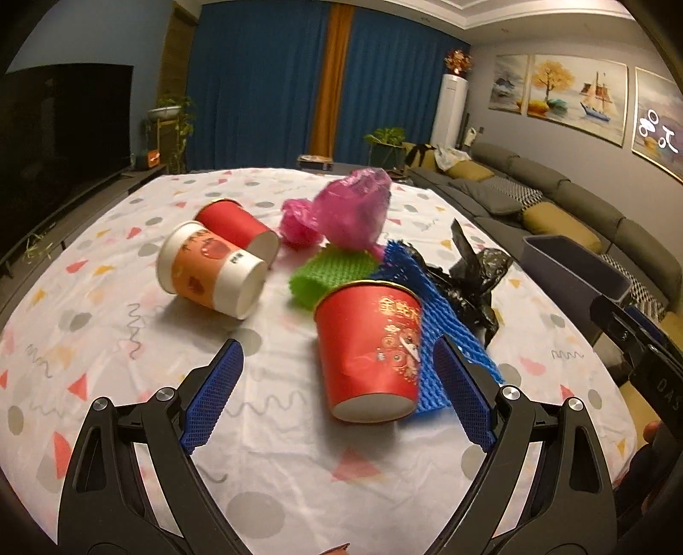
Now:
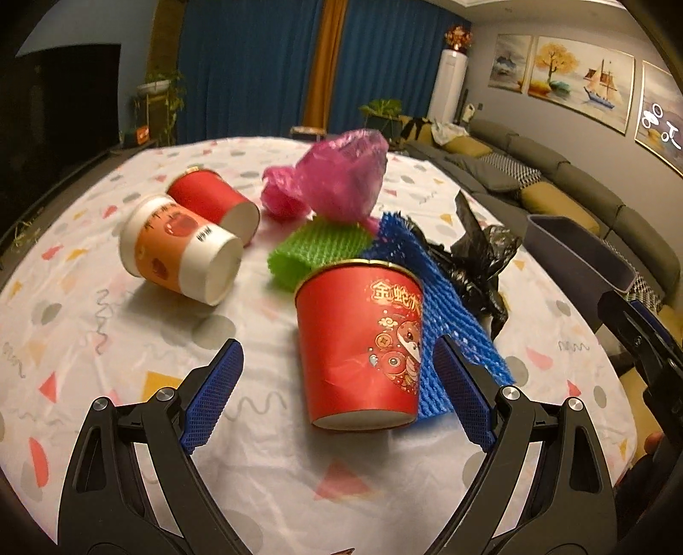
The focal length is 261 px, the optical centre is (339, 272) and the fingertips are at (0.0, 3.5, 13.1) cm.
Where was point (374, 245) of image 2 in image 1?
[380, 269]
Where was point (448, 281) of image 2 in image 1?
[445, 299]
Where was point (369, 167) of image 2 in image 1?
[375, 202]
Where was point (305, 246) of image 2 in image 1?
[321, 270]
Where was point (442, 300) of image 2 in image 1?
[439, 315]
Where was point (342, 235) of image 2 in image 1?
[352, 261]
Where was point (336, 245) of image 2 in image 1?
[347, 269]
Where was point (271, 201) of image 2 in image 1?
[289, 230]
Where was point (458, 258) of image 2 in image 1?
[455, 279]
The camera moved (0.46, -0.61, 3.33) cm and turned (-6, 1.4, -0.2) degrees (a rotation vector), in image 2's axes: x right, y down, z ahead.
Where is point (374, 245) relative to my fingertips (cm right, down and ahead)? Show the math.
In image 1: (380, 269)
Lens distortion: small
Without the rotation = (380, 269) rotated by (6, -1.4, 0.2) degrees = (374, 242)
Disparity in y = 242 - 245 = -3 px, too small to triangulate
Depth by eye ≈ 23.6 cm
Right of the camera = (x - centre x) × depth / focal length = (374 - 339) × 23.6 / 261 = 3.2 cm
Down from the camera = (y - centre y) × depth / focal length = (245 - 272) × 23.6 / 261 = -2.4 cm
Offset = (right, down, depth) - fingertips = (3.2, -2.4, 23.6) - (0.0, 3.5, 13.1) = (3.2, -5.9, 10.5) cm
Is that point where the fingertips would close? no
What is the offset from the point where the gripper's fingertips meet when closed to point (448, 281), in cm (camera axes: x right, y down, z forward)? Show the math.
In image 1: (445, 299)
Lens distortion: too large to triangulate
Depth by eye ≈ 18.8 cm
Right of the camera ≈ 8.4 cm
Down from the camera ≈ 0.7 cm
Offset = (right, down, depth) - fingertips = (8.4, 0.7, 18.8) - (0.0, 3.5, 13.1) = (8.4, -2.8, 5.7) cm
Is that point where the fingertips would close? no
